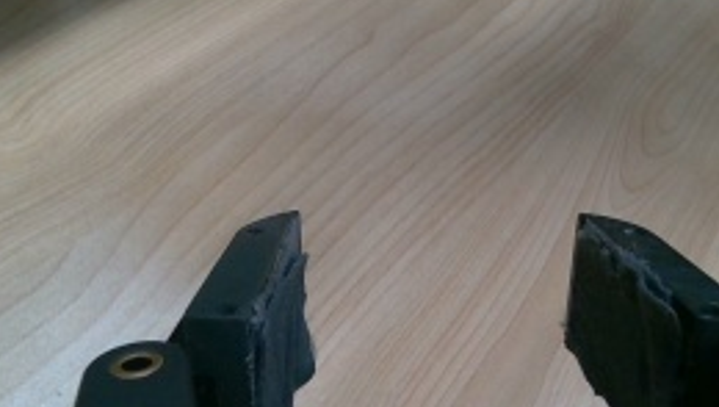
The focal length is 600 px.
[INFO] point (x=590, y=128) observed depth: 28.0 centimetres
[INFO] point (x=6, y=65) depth value: 20.7 centimetres
[INFO] point (x=590, y=128)–point (x=441, y=245) distance: 11.0 centimetres
[INFO] point (x=6, y=65) to point (x=186, y=364) straight line: 18.2 centimetres
[INFO] more distant of point (x=186, y=364) / point (x=432, y=233): Point (x=432, y=233)
